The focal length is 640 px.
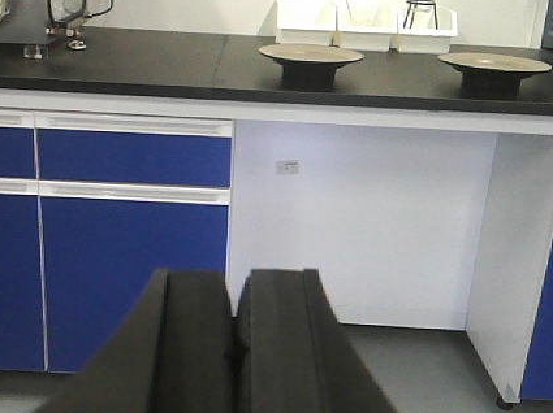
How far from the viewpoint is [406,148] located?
5.422 ft

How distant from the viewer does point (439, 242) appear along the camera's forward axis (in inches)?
69.02

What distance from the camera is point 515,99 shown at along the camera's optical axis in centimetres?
125.4

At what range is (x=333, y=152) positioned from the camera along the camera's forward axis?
165.1cm

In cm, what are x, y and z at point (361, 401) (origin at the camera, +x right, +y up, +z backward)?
(1.0, -2.4, -8.3)

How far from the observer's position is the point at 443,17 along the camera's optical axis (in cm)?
174.8

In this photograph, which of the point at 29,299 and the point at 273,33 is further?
the point at 273,33

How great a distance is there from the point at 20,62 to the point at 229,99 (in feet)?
1.503

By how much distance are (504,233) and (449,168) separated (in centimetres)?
20.8

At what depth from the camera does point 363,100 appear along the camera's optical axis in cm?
121.8

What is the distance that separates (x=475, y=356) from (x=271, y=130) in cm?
79.7

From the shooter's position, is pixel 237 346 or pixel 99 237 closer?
pixel 237 346

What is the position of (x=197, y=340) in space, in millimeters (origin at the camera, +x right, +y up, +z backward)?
(-11, -19, -94)

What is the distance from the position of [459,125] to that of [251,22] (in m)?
0.850

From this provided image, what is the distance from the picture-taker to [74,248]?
4.363 feet

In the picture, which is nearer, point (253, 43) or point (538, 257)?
point (538, 257)

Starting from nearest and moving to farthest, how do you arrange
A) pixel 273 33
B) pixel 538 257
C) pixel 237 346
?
pixel 237 346 → pixel 538 257 → pixel 273 33

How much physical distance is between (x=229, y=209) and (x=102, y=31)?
2.525 feet

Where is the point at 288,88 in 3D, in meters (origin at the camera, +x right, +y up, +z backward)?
(0.023, 0.226, -1.226)

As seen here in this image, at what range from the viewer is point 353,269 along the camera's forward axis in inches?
69.95

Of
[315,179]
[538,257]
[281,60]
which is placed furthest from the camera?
[315,179]

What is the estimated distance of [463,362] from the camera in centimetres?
174.3

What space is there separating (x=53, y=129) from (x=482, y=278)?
1.135 meters
